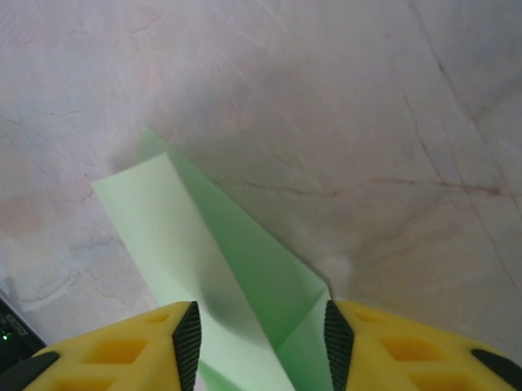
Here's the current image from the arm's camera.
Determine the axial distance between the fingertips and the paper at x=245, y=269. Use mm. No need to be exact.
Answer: Projected onto the approach axis, the distance from the fingertips to the paper at x=245, y=269 comes to 22 mm.
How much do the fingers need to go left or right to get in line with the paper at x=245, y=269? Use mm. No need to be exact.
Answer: The horizontal offset in the image from the tool tip to the paper at x=245, y=269 is 6 mm to the left.
